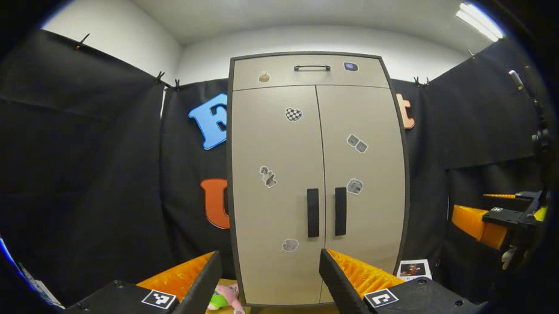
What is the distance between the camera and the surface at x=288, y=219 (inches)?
I'd estimate 19.6 in.
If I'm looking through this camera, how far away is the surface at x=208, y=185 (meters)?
Maybe 0.994 m.
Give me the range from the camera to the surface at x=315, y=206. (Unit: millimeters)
Approximately 477 mm.
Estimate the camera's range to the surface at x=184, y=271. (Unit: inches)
Roughly 3.8 in from the viewpoint.
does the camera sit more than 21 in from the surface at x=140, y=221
yes
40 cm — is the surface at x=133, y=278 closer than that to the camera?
no
